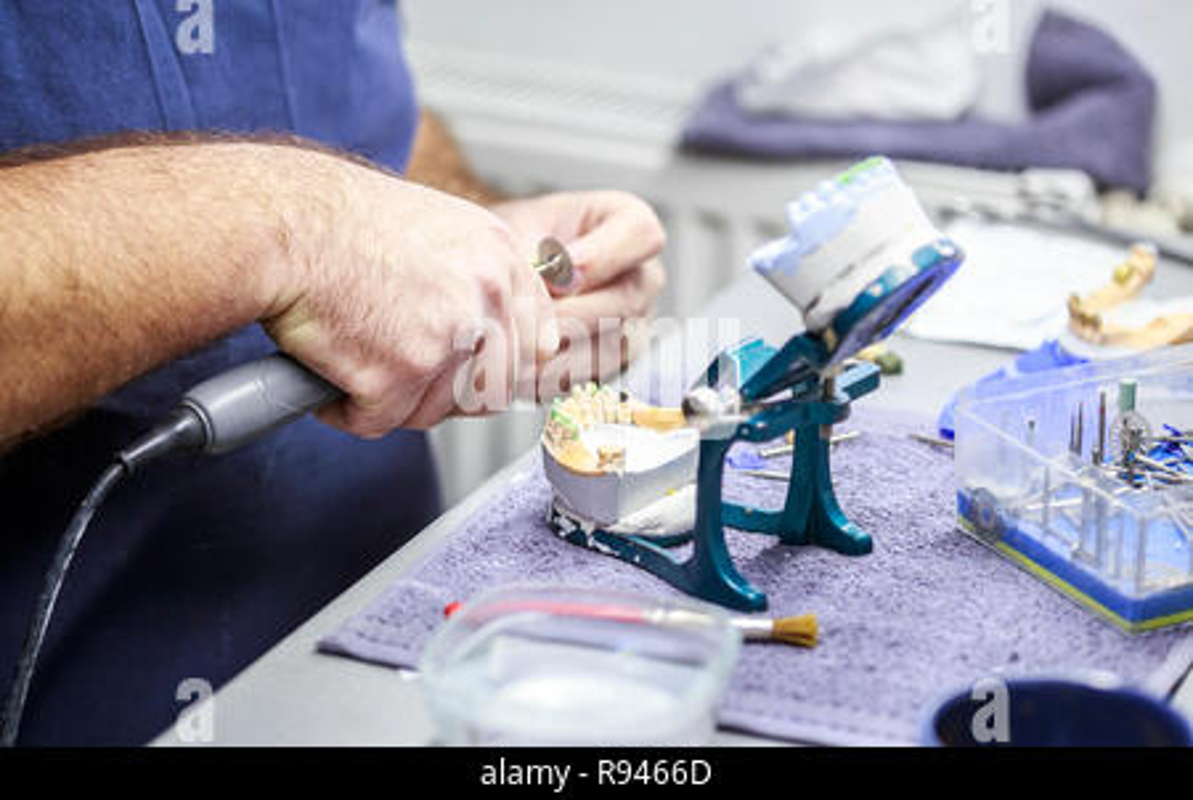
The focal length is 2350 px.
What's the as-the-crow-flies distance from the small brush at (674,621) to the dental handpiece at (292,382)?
21.5 cm
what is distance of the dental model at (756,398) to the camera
89.7 cm
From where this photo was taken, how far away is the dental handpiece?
94.6 cm
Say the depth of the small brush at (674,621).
81.6 cm
